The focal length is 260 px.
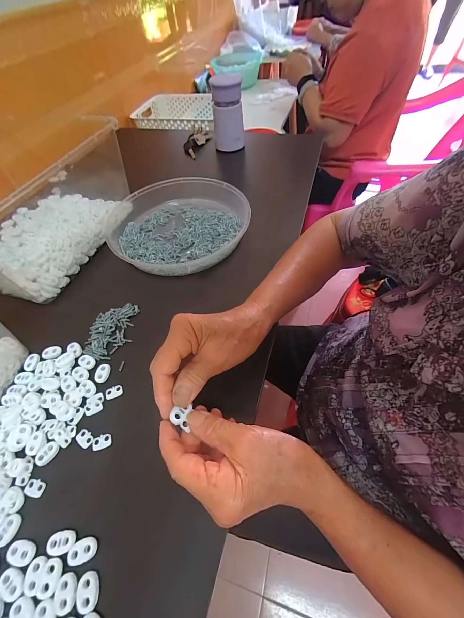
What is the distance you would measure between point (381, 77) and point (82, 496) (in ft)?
3.587

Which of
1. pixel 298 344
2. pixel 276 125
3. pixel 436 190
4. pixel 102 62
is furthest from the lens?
pixel 276 125

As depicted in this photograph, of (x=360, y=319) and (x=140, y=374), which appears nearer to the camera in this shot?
(x=140, y=374)

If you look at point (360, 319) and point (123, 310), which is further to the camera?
point (360, 319)

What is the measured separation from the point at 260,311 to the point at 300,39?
2235 mm

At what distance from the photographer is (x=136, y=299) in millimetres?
369

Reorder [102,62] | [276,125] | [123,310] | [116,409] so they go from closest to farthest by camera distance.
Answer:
[116,409] → [123,310] → [102,62] → [276,125]

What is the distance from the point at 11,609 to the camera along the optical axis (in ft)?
0.637

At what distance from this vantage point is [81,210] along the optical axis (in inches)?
19.07

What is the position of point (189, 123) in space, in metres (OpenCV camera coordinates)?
(-0.131, -0.568, 0.784)

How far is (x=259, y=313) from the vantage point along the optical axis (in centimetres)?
23.8

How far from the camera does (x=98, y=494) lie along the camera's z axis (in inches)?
9.42

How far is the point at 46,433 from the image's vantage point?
267mm

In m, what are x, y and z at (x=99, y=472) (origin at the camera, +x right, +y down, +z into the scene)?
(-0.129, 0.159, 0.249)

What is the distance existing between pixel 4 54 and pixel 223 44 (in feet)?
4.446

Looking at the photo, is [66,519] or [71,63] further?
[71,63]

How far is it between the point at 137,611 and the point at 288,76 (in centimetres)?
130.4

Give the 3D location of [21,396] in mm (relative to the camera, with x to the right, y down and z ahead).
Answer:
(-240, 100, 293)

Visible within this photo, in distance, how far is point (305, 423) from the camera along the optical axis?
395 millimetres

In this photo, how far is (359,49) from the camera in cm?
68.5

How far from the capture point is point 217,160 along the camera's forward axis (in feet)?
2.181

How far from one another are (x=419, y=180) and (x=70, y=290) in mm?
457

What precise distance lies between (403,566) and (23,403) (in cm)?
37.9
